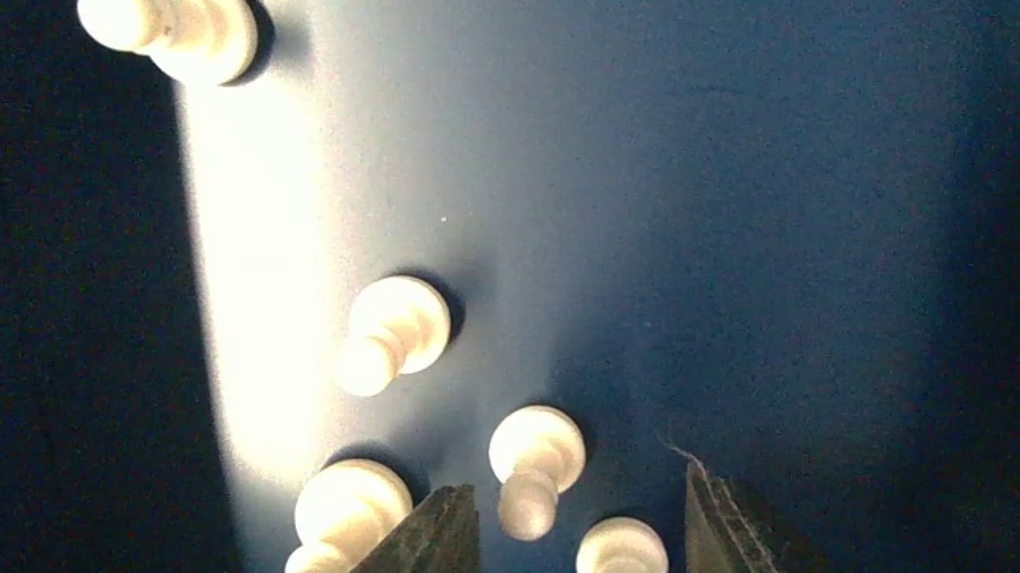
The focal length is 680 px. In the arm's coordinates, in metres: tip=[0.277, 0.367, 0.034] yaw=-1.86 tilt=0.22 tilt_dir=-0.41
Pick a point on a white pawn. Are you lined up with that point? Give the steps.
White pawn: pixel (536, 448)
Going straight down, the gripper lands at: (595, 447)
Gap right in the image ≈ -0.009 m
Gap up in the image ≈ 0.003 m
Image right, in the arm's axes = (cos(yaw), sin(yaw)) = (cos(-1.86), sin(-1.86)) = (-0.285, -0.958)
Image up, in the arm's axes = (-sin(yaw), cos(yaw)) = (0.958, -0.285)
Move = gap right × image right + gap up × image up = -0.009 × (-0.285, -0.958) + 0.003 × (0.958, -0.285) = (0.005, 0.008) m
Goal = tip + move = (0.277, 0.367) + (0.005, 0.008) = (0.282, 0.375) m
Length of the move = √(0.005² + 0.008²) = 0.009 m
Lined up (within 0.02 m)? 0.009 < 0.02, so yes
